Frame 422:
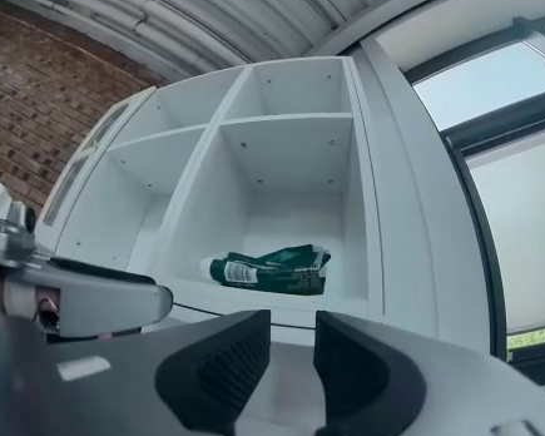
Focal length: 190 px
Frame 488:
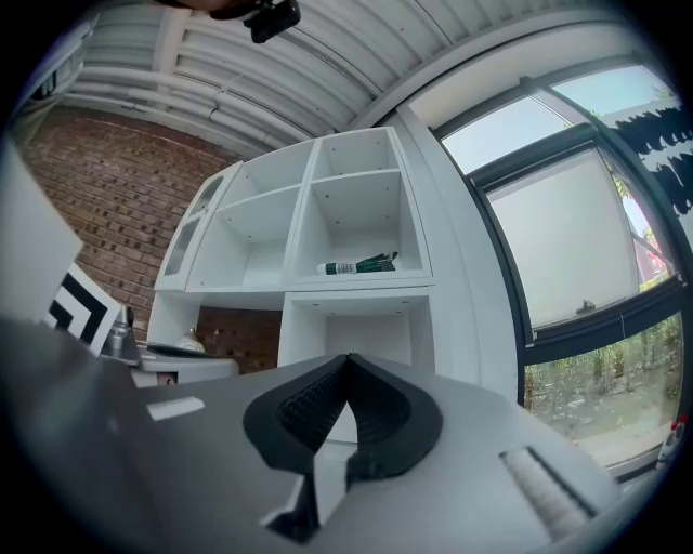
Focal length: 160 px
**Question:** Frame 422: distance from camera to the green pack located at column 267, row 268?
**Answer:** 22.1 cm

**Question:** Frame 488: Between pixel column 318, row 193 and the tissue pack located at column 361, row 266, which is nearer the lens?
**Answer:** the tissue pack located at column 361, row 266

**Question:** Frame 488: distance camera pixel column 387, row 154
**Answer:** 58.2 cm

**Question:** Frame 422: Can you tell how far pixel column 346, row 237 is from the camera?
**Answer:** 37.1 cm

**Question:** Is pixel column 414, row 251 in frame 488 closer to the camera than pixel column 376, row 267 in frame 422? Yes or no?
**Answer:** no

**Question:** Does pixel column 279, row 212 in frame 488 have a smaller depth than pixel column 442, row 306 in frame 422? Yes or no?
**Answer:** no

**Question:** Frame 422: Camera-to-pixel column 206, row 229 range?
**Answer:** 32.9 cm

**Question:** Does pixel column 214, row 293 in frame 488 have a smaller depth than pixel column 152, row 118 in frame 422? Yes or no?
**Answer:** yes

